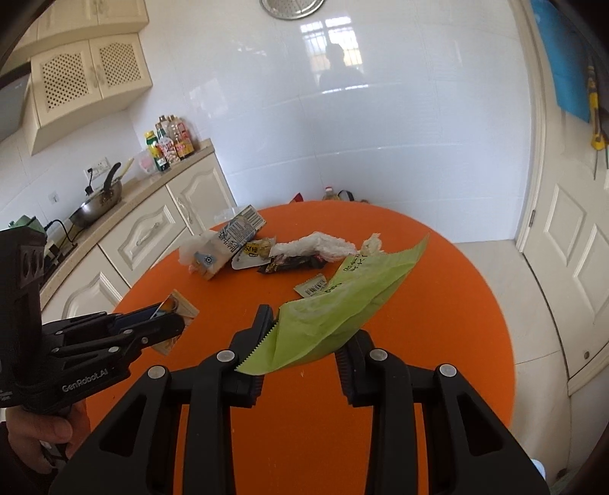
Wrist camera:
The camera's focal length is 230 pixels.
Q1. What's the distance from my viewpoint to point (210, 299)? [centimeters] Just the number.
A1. 28.6

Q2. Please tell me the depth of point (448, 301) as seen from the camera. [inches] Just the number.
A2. 7.5

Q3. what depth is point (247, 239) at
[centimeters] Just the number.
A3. 33.1

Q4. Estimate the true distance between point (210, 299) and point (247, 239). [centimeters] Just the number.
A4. 10.0

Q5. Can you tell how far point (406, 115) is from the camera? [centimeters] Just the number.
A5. 81.4

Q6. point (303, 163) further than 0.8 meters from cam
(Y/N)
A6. Y.

